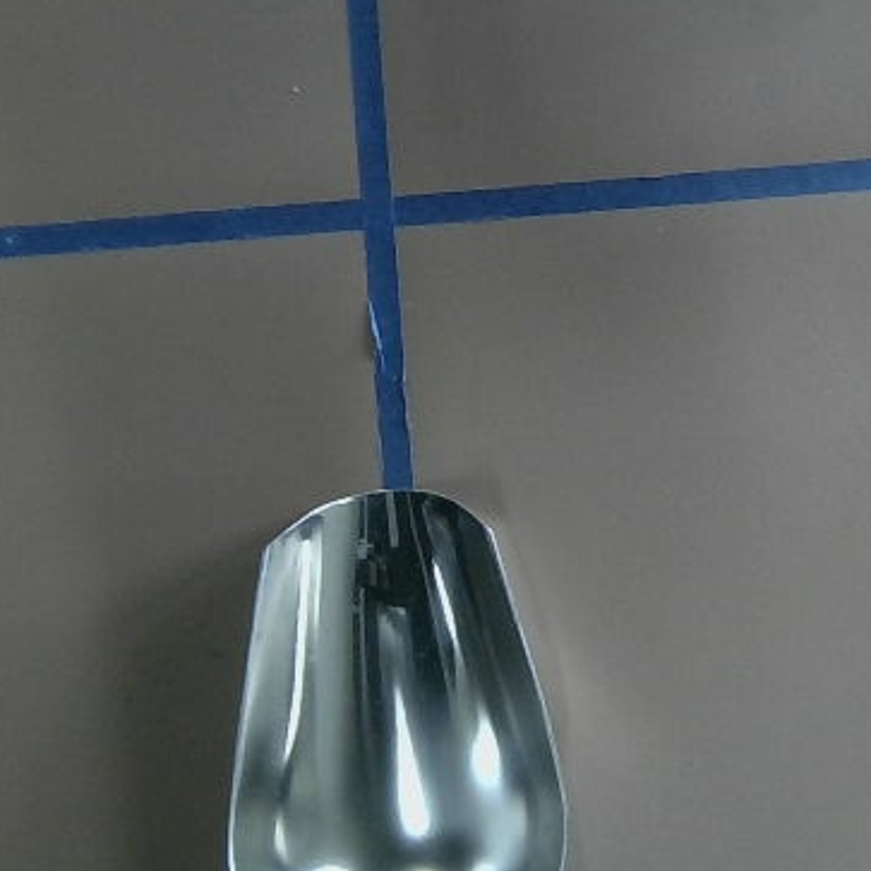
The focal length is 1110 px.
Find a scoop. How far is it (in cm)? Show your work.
Pixel: (397, 807)
Opposite edges: (238, 739), (550, 739)
Size in the image = 550 - 238 = 312 px
Actual size ≈ 9.3 cm
Distance = focal length * actual size / size in the image = 1110 * 9.3 / 312 = 33.1 cm
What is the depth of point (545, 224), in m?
0.359
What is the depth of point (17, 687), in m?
0.359
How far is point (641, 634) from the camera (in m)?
0.361
